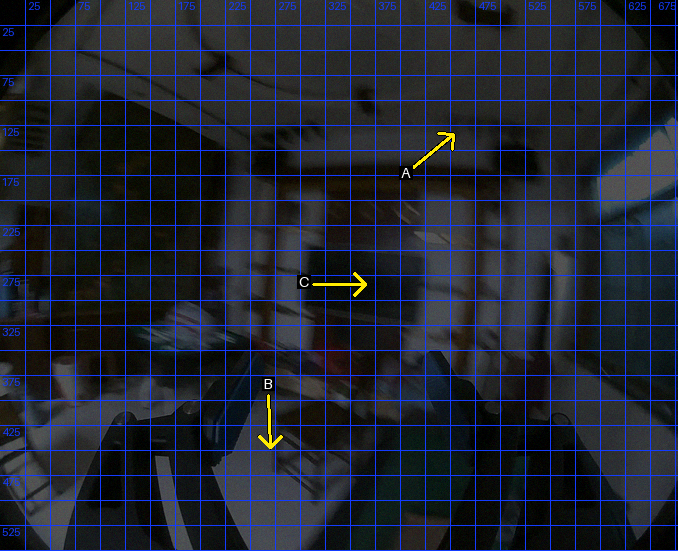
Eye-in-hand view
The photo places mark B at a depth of 1.5 m.
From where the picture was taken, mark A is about 2.0 m away.
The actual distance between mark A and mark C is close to 1.7 m.
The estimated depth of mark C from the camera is 2.4 m.
